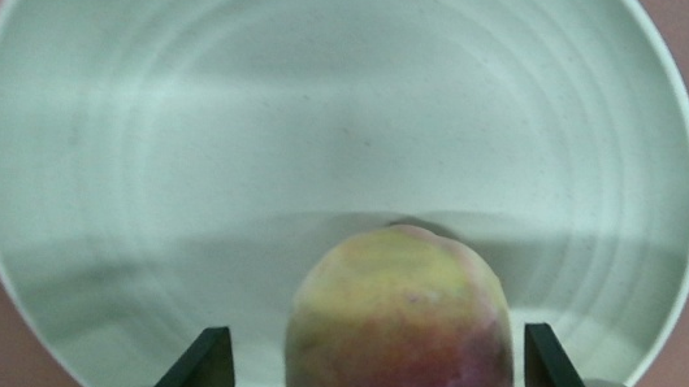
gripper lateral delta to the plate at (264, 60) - Left by 3.4 cm
